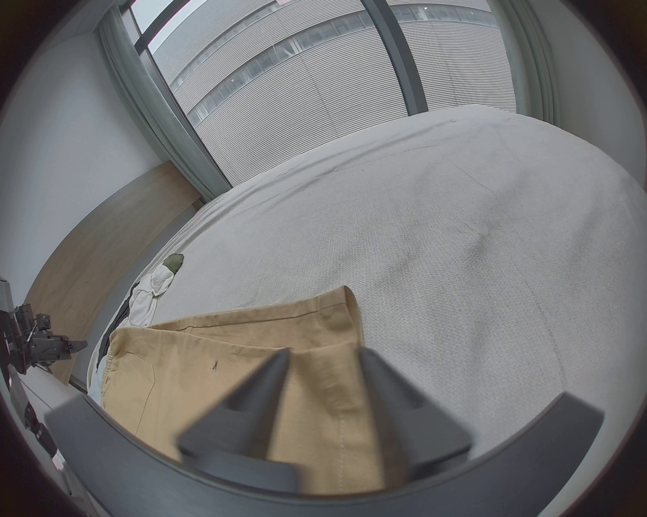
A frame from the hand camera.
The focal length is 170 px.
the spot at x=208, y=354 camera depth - 14 centimetres
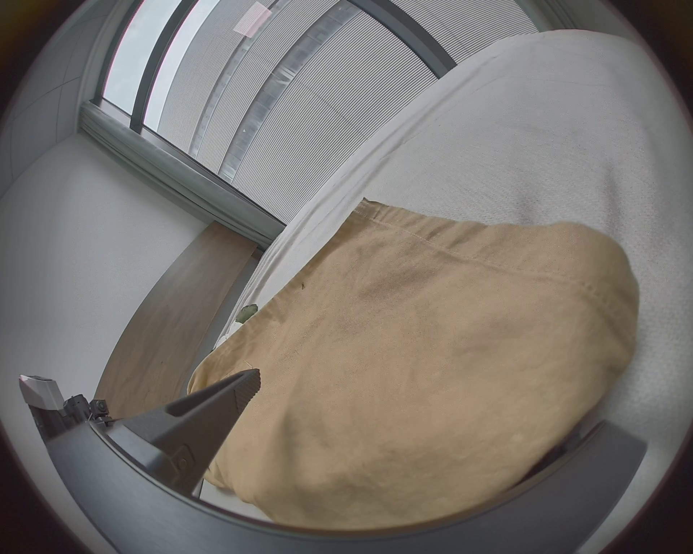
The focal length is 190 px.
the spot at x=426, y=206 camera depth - 13 centimetres
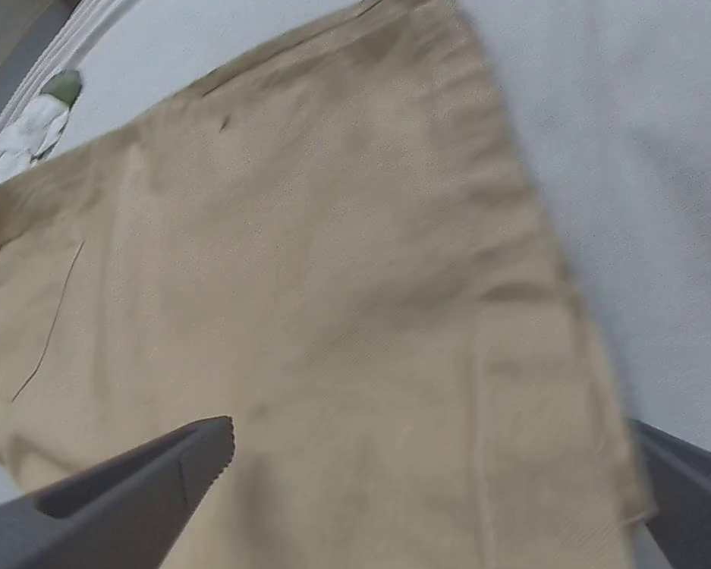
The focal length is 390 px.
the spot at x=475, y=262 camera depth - 11 centimetres
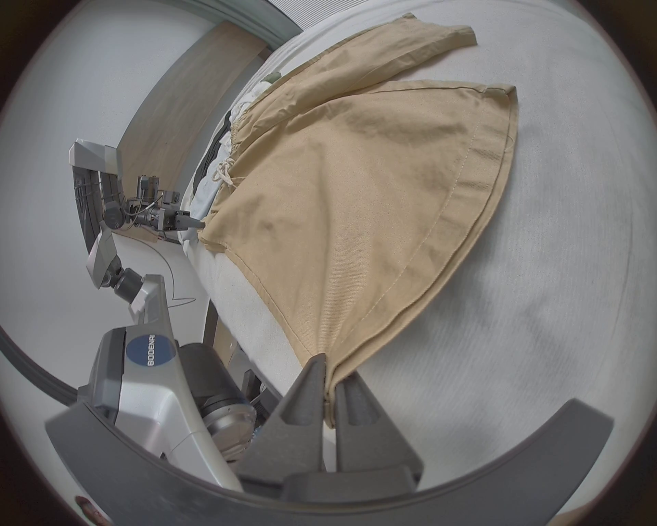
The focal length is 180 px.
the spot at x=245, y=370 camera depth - 45 centimetres
